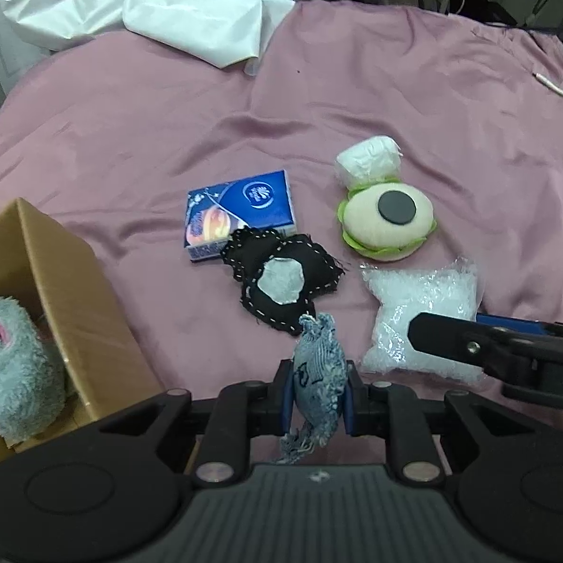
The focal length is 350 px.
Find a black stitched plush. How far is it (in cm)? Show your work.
Position in the image: (279, 276)
Edges: (231, 235), (311, 299)
Apparent size = √((311 - 231)² + (299 - 235)²) = 102 px
True size ≈ 6.1 cm
Distance from the camera = focal length · true size / apparent size = 350 · 6.1 / 102 = 20.9 cm
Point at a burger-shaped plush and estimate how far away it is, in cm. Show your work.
Position in the image: (388, 219)
Edges: (378, 184), (396, 260)
Apparent size = √((396 - 378)² + (260 - 184)²) = 78 px
True size ≈ 5.0 cm
Distance from the camera = focal length · true size / apparent size = 350 · 5.0 / 78 = 22.4 cm
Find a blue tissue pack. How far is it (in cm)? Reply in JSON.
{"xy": [240, 210], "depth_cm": 21.5}
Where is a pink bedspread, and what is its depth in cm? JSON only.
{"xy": [487, 134], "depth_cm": 28.6}
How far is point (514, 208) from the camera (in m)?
0.244
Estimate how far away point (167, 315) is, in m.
0.210
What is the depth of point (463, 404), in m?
0.086
